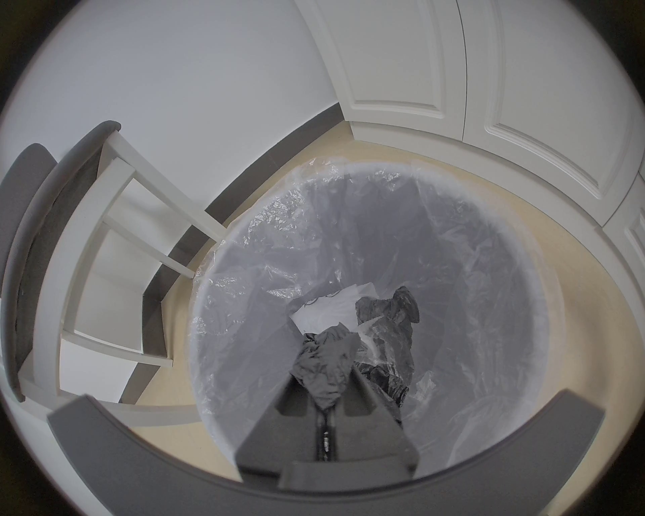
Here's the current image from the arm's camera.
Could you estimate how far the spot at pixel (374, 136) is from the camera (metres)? 0.517 metres
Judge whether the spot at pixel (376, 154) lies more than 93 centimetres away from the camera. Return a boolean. false
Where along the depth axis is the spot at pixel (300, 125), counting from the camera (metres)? 0.638 metres
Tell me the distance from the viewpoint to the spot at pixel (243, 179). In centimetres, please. 62.0 centimetres
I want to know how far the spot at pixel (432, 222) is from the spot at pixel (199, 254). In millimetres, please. 774 millimetres
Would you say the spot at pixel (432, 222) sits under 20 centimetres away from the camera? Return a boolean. true
